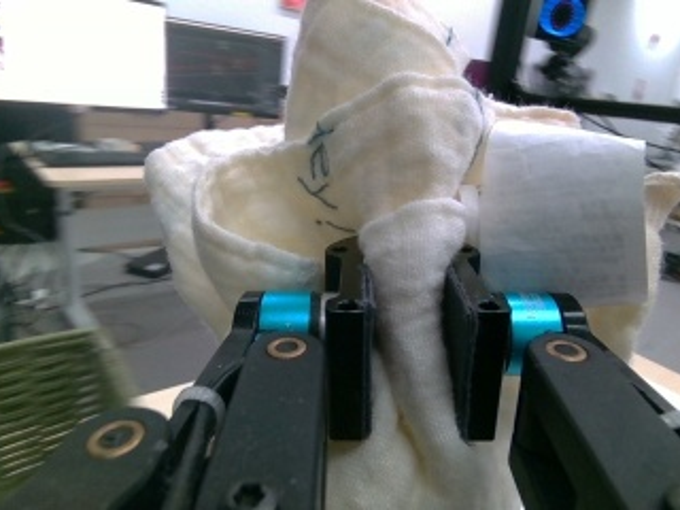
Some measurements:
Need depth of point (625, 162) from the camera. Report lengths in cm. 9.3
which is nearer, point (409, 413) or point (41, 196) point (409, 413)
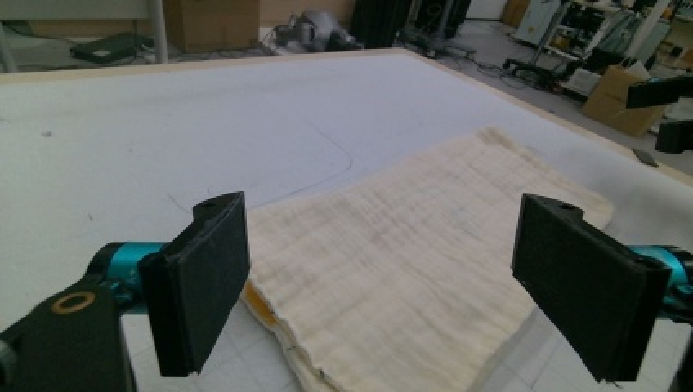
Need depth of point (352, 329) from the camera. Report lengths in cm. 17.4
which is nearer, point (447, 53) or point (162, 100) point (162, 100)
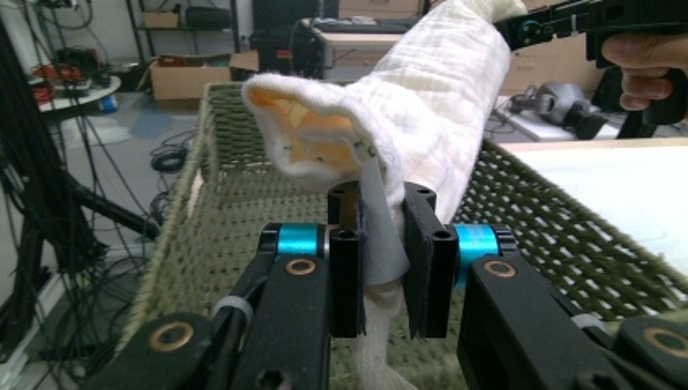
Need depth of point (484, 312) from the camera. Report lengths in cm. 6.4
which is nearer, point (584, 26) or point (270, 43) point (584, 26)
